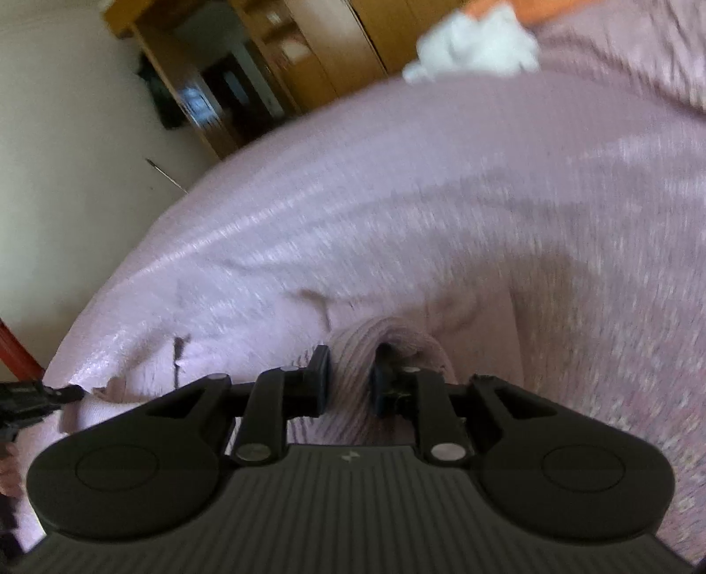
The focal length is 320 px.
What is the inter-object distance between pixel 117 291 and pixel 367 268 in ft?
2.250

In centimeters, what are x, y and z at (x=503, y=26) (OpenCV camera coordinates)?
(35.8, -58.8, 54.3)

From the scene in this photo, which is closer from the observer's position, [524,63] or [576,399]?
[576,399]

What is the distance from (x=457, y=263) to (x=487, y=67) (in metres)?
0.657

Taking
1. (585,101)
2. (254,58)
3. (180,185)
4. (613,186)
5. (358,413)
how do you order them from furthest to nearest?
(254,58) > (180,185) > (585,101) > (613,186) > (358,413)

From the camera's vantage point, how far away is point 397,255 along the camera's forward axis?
0.274 m

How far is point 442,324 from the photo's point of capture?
0.664 ft

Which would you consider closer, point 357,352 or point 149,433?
point 149,433

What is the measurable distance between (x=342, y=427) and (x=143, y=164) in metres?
2.720

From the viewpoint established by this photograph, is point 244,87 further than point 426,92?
Yes

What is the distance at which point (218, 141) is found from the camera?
2.654 meters

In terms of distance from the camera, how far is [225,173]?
41.47 inches

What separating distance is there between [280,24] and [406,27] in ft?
3.558

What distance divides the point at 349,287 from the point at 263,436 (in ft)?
0.706

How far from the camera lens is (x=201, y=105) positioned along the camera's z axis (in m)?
2.533

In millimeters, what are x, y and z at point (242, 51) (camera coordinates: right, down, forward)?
(-1165, -2427, 2799)

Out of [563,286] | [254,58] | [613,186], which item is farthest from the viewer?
[254,58]

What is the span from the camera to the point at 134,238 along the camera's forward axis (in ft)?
6.250

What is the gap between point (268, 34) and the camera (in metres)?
2.276

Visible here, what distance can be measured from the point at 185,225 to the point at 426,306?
0.712 meters

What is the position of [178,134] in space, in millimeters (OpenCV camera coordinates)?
(-1574, -1302, 2502)

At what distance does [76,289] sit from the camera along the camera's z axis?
1.418 metres

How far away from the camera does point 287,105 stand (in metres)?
2.896
